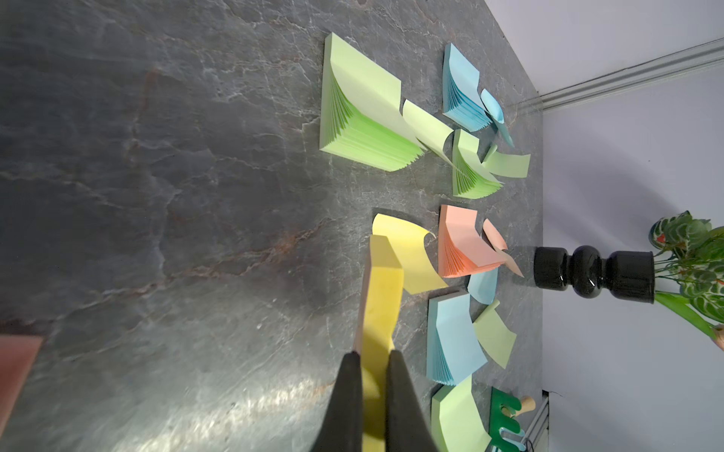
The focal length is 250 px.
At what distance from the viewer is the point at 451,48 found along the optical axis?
0.956ft

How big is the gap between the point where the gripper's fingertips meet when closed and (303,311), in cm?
8.3

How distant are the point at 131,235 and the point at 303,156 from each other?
0.318 feet

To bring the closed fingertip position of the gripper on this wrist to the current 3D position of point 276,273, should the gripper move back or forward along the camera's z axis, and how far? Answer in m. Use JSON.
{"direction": "forward", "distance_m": 0.060}

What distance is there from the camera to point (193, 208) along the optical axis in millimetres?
127

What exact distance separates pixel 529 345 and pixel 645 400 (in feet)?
0.89

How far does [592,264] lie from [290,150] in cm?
61.3

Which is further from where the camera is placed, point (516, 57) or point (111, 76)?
point (516, 57)

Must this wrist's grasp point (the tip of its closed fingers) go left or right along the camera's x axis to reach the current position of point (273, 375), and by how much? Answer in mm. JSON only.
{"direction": "left", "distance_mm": 55}

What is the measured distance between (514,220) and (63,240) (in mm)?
542

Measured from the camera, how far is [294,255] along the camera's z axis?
0.16 meters

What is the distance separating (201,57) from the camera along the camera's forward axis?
130 mm

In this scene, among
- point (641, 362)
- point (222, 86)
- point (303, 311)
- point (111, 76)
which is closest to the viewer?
point (111, 76)

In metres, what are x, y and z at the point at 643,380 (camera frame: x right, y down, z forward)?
(0.590, 0.313, 0.538)

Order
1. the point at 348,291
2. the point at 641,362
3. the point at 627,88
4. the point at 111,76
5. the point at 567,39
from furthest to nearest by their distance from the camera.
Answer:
the point at 627,88
the point at 641,362
the point at 567,39
the point at 348,291
the point at 111,76

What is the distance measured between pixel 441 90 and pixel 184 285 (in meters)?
0.30

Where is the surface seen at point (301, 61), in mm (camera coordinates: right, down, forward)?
(-42, -101, 169)

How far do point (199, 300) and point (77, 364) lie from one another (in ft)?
0.14

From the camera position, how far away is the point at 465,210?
1.008 feet

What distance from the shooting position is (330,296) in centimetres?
18.2

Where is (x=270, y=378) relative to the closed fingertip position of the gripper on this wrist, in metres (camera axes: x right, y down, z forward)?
(-0.057, 0.037, 0.057)

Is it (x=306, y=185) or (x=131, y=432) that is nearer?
(x=131, y=432)

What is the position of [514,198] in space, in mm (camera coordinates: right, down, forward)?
(277, -42, 473)

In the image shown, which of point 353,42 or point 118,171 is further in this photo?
point 353,42

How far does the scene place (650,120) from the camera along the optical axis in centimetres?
55.1

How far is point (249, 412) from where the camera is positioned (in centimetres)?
14.3

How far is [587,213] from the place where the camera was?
606mm
